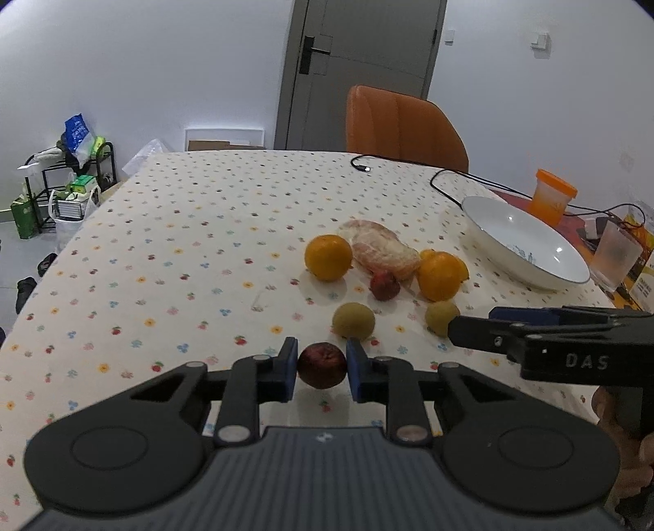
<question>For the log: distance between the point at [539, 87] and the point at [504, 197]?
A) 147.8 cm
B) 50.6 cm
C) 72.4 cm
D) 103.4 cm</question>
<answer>C</answer>
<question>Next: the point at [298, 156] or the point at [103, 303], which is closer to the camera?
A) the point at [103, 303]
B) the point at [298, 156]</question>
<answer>A</answer>
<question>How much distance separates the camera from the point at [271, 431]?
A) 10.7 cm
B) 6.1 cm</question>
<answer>B</answer>
